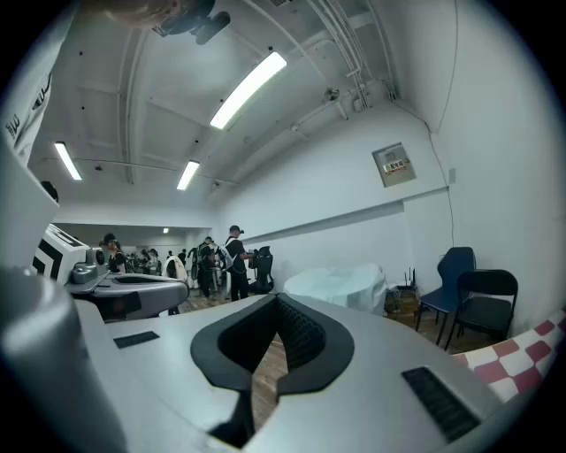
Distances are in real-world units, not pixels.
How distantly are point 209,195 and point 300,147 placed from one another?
324.3 cm

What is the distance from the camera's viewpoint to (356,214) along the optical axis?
186.8 cm

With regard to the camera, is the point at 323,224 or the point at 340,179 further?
the point at 323,224

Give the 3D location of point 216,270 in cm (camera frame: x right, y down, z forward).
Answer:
(-192.2, 127.8, 357.5)

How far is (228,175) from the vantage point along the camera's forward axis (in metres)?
3.15

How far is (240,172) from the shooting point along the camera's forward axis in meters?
3.13

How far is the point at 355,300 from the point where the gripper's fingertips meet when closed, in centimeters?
98.9

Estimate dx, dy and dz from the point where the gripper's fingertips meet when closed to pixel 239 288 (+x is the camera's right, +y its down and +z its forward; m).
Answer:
(-0.739, 1.034, 2.043)

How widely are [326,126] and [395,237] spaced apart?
83.23 inches

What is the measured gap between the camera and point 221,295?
324.1 cm

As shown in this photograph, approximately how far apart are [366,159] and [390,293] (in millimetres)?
1820

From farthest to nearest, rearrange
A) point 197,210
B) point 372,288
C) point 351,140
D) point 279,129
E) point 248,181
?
point 197,210, point 248,181, point 279,129, point 351,140, point 372,288

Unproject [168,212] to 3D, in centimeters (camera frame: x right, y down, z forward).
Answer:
(-333.7, -40.8, 322.4)

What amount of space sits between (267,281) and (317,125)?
3.01 meters

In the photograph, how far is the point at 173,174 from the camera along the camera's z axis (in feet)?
9.46

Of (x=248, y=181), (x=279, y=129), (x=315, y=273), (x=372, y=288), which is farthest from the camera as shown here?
(x=248, y=181)

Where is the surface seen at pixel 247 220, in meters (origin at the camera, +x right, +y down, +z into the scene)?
(-0.887, -0.150, 3.330)

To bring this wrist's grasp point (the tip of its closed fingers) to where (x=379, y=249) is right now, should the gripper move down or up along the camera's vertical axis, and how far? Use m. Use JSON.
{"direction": "down", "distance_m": 0.265}

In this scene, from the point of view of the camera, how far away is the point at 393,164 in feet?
4.63

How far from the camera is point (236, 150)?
262.1 centimetres

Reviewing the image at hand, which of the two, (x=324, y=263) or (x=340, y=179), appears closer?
(x=340, y=179)

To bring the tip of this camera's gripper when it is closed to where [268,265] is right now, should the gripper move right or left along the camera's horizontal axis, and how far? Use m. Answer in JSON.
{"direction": "left", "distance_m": 0.257}

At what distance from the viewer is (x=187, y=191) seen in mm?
3712

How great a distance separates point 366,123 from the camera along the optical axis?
61.17 inches

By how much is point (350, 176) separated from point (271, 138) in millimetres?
1531

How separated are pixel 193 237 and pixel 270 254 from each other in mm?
4319

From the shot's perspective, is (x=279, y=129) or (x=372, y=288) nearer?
(x=372, y=288)
